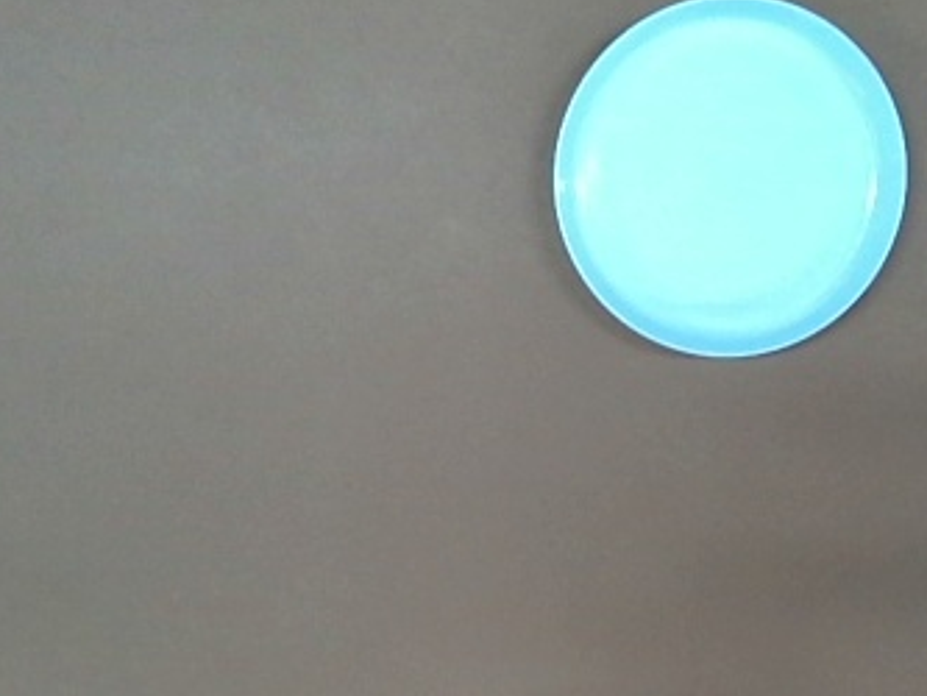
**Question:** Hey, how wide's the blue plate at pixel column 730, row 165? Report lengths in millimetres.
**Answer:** 186mm.

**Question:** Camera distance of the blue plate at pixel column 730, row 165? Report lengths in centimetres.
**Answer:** 58cm.

